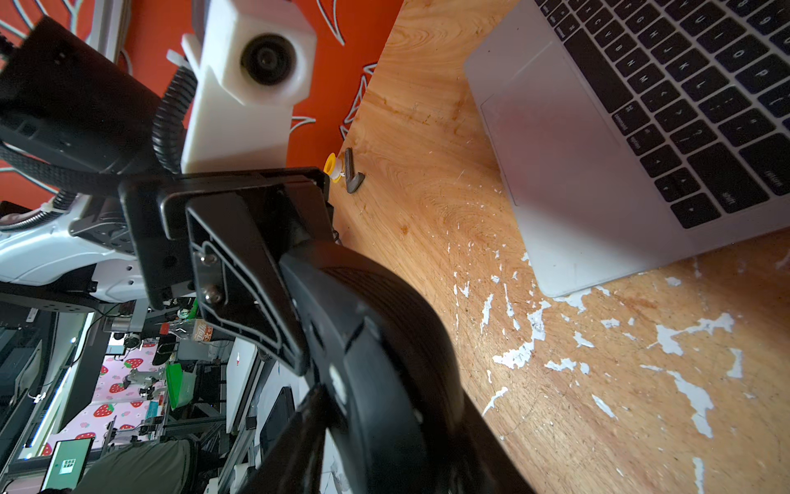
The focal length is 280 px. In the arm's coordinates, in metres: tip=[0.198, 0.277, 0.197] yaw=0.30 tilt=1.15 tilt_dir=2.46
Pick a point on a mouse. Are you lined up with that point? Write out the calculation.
Mouse: pixel (384, 321)
Spot straight below the gripper: (585, 384)
Error right in the picture ~ 0.028 m, ignoring height (the point only appears left of the landing spot because of the viewpoint)
Error up in the picture ~ 0.019 m
Picture right, in the arm's axes = (cos(yaw), sin(yaw)) = (cos(0.30), sin(0.30)) = (0.955, 0.296)
Picture up, in the arm's axes = (-sin(yaw), cos(yaw)) = (-0.296, 0.955)
Move = error right * picture right + error up * picture up = 0.028 * (0.955, 0.296) + 0.019 * (-0.296, 0.955) = (0.021, 0.026) m
New position = tip + move = (0.198, 0.277) + (0.021, 0.026) = (0.219, 0.303) m
Distance to move = sqrt(0.021**2 + 0.026**2) = 0.033 m
Lined up (within 0.02 m)? 0.033 >= 0.02, so no
